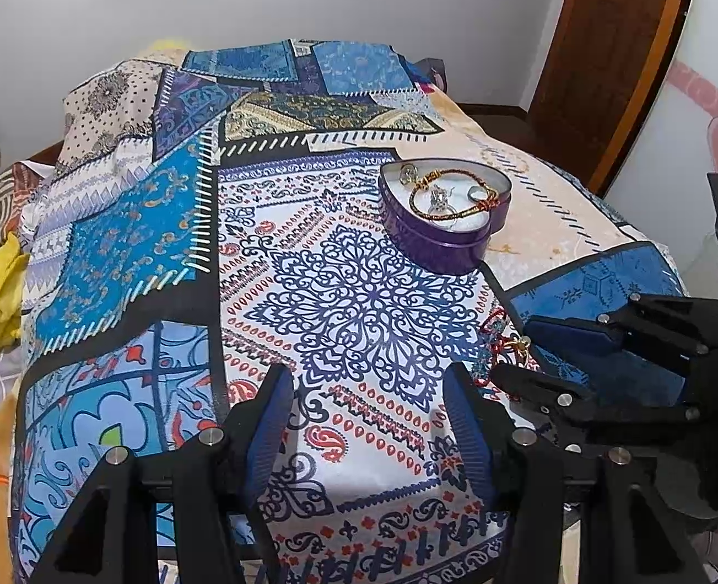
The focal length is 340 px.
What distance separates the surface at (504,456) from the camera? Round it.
7 centimeters
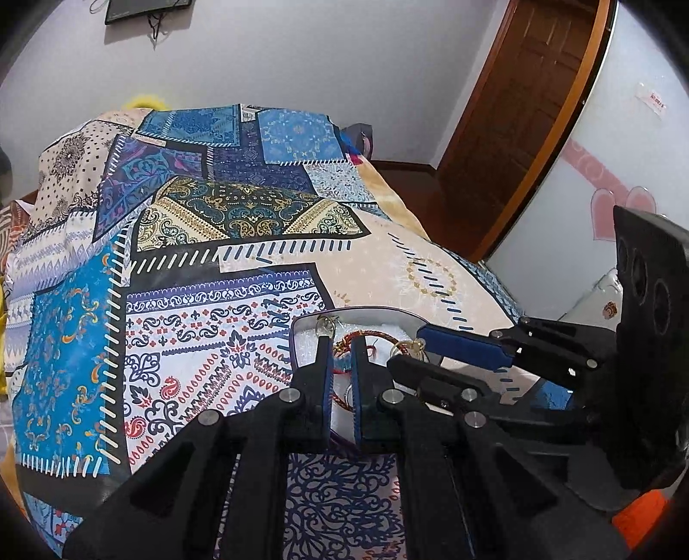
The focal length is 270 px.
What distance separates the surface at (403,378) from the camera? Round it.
13 centimeters
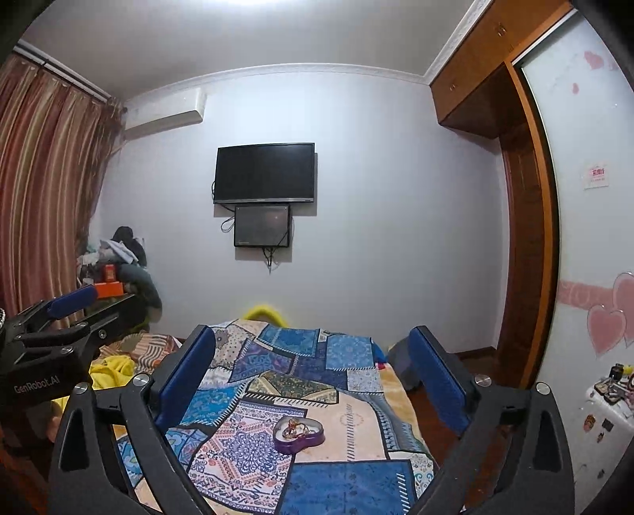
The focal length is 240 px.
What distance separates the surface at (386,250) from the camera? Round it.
169 centimeters
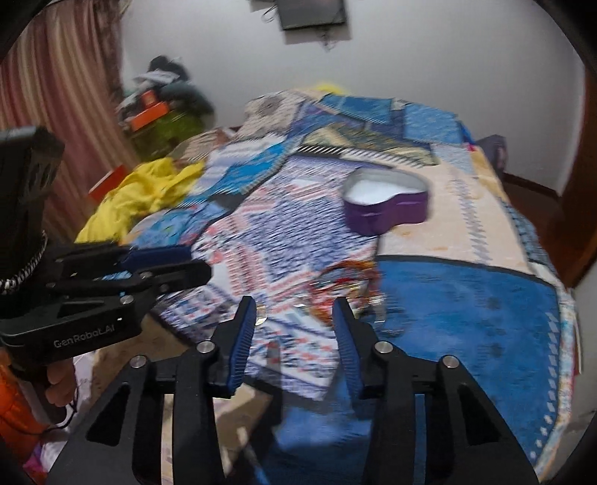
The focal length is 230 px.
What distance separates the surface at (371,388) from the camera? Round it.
6 centimeters
